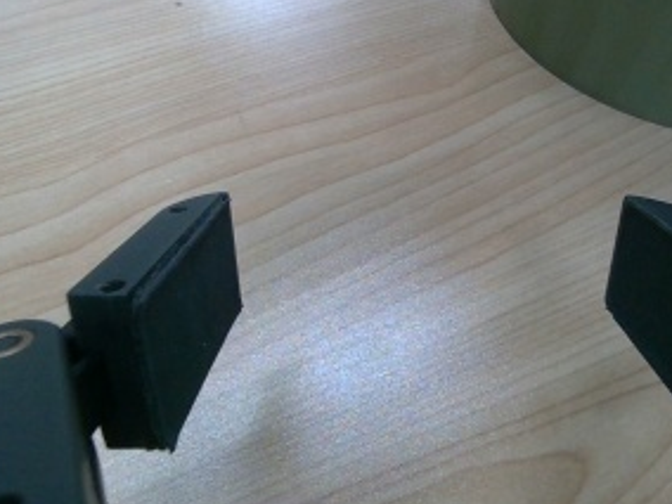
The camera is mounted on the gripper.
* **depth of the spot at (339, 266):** 14.8 centimetres.
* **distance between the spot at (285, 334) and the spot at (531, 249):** 7.5 centimetres.
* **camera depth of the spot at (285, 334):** 13.9 centimetres.
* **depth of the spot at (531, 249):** 14.7 centimetres.
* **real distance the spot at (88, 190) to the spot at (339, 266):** 8.2 centimetres.
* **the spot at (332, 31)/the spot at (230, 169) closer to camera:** The spot at (230, 169).
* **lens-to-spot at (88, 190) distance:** 16.6 centimetres.
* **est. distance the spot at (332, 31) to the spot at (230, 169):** 7.4 centimetres.
